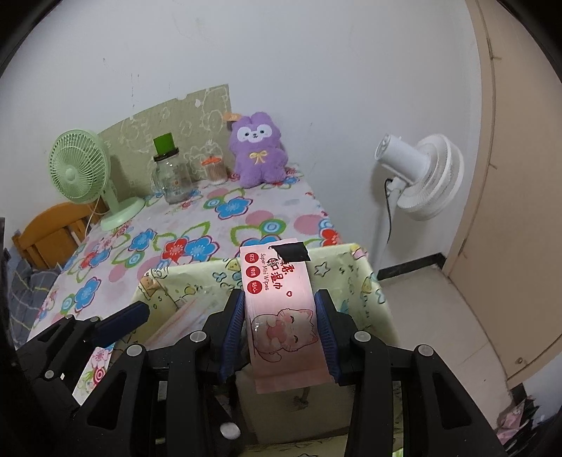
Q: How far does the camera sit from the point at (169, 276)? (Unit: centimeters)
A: around 17.4 cm
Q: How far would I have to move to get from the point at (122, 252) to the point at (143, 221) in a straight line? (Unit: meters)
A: around 0.123 m
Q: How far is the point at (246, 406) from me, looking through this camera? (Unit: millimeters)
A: around 125 mm
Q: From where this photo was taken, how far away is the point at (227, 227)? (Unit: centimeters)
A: around 40.0 cm
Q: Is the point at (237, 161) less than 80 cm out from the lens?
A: yep
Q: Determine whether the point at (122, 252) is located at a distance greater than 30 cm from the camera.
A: yep
